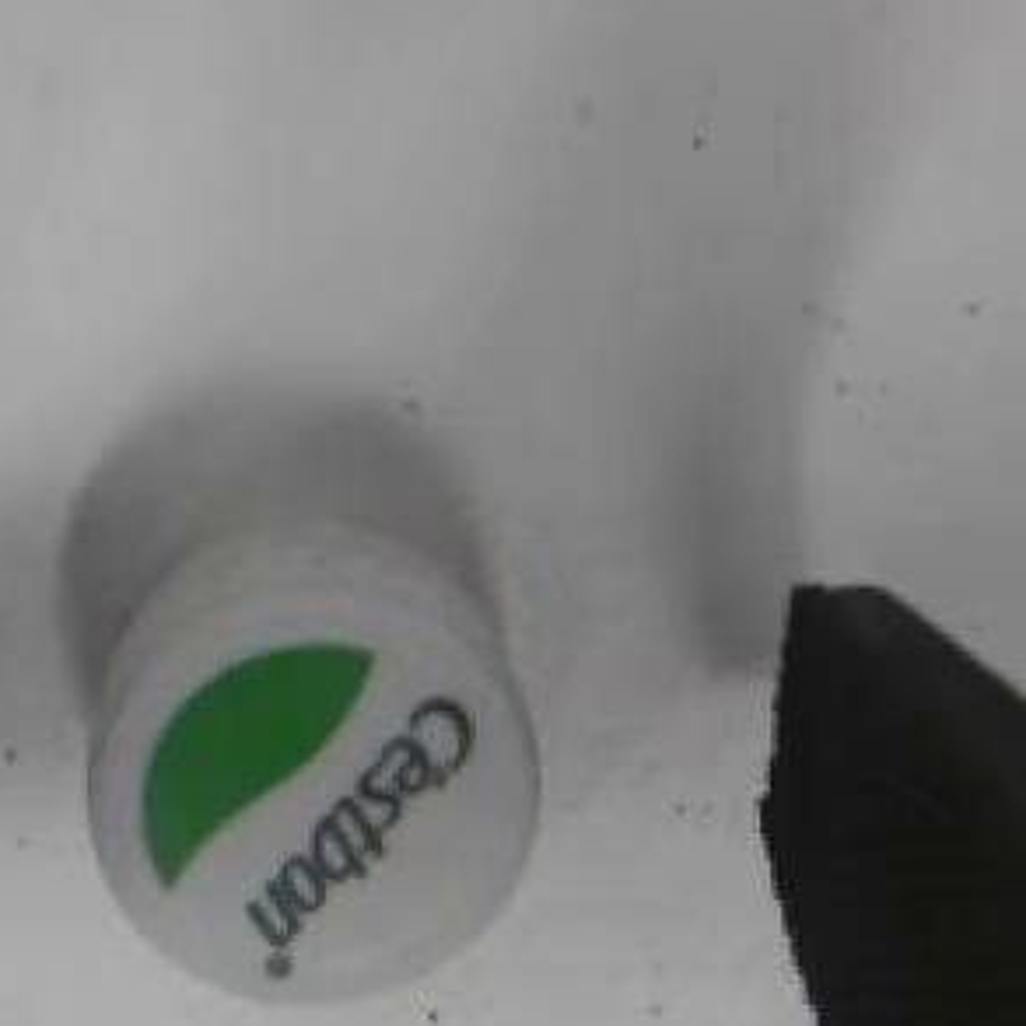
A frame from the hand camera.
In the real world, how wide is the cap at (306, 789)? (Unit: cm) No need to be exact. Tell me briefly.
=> About 3 centimeters across.
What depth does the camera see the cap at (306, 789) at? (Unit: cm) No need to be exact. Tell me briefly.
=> It's 11 centimeters away.
